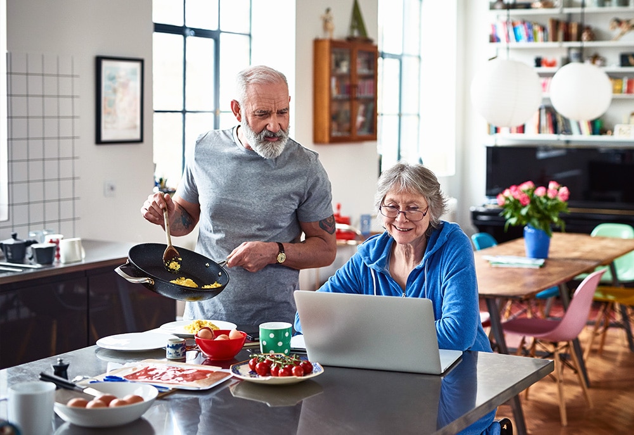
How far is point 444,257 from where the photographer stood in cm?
247

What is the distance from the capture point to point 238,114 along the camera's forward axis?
279 cm

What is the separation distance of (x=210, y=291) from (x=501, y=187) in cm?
611

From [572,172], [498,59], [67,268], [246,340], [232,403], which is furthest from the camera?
[572,172]

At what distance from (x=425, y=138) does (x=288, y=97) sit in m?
6.23

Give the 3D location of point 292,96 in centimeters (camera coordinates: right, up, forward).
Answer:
(-18, 89, 618)

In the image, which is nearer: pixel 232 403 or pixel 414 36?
pixel 232 403

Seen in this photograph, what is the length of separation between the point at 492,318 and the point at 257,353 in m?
2.27

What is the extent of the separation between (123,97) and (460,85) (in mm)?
4822

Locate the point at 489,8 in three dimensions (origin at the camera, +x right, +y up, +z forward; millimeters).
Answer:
(1694, 2051, 8242)

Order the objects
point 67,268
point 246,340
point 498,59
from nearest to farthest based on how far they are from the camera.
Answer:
1. point 246,340
2. point 67,268
3. point 498,59

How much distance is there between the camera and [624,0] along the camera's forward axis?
763 cm

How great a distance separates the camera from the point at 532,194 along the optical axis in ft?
16.8

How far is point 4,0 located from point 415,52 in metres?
5.24

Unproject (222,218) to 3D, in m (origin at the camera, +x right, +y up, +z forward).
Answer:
(-0.31, 0.00, 2.76)

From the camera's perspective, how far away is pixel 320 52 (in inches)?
251

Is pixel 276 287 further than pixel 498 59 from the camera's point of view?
No

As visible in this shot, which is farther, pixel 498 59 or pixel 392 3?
pixel 392 3

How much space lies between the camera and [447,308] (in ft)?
7.80

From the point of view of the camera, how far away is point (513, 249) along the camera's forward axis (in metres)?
5.47

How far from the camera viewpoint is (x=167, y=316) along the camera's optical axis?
14.1 ft

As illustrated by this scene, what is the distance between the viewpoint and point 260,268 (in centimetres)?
263

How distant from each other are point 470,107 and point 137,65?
15.6 feet
